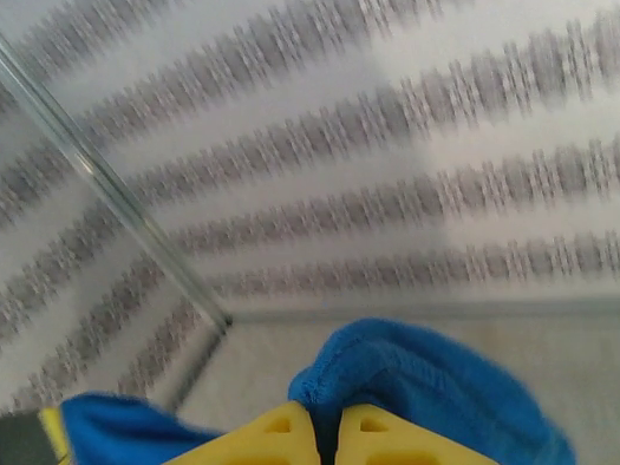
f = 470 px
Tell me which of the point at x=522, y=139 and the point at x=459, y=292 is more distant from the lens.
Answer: the point at x=459, y=292
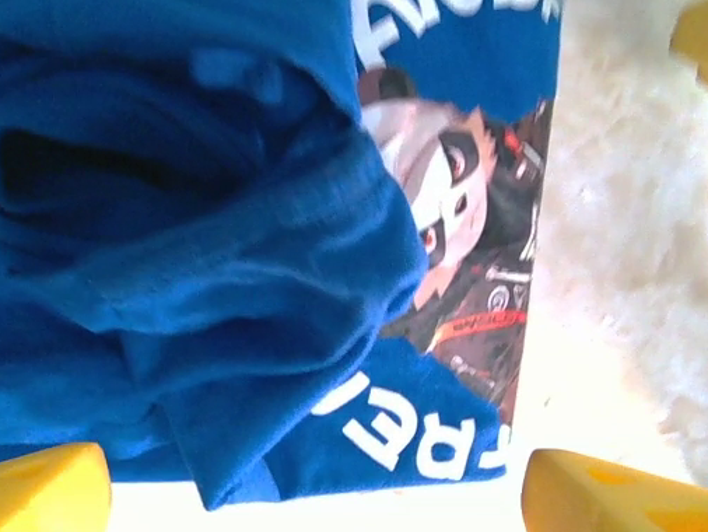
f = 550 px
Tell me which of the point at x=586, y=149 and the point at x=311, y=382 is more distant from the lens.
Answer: the point at x=586, y=149
